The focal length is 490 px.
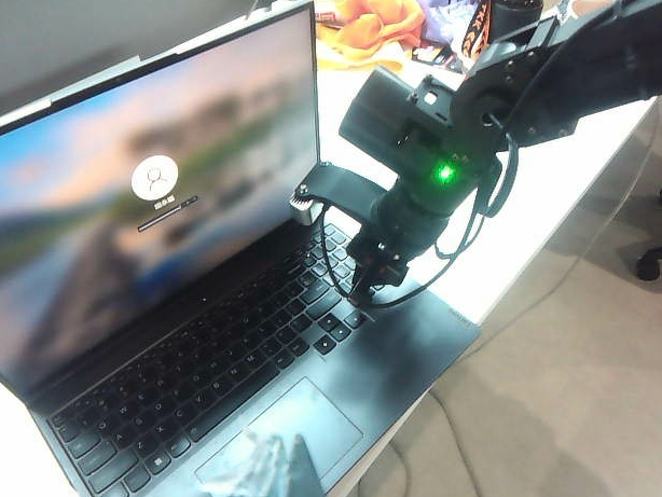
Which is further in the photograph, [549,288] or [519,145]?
[549,288]

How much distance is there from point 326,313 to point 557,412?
3.156ft

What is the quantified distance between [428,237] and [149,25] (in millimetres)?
630

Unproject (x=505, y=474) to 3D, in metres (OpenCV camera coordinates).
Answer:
(0.395, 0.515, 1.108)

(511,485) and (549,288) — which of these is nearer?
(511,485)

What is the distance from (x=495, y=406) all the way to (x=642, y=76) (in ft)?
3.606

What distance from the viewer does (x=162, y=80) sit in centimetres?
36.0

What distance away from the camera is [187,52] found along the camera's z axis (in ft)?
1.191

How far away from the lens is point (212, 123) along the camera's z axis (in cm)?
41.3

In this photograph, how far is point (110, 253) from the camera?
0.412 m

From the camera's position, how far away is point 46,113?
31.8 centimetres

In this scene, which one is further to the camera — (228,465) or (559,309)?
(559,309)

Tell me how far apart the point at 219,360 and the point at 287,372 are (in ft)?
0.219

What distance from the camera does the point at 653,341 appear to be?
52.55 inches

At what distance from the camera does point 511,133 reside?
306 millimetres

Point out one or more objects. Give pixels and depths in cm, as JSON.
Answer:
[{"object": "trackpad", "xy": [294, 419], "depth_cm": 42.8}]

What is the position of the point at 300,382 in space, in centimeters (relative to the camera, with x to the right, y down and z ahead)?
(-2.8, 12.4, 45.1)

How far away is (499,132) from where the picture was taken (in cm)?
30.8
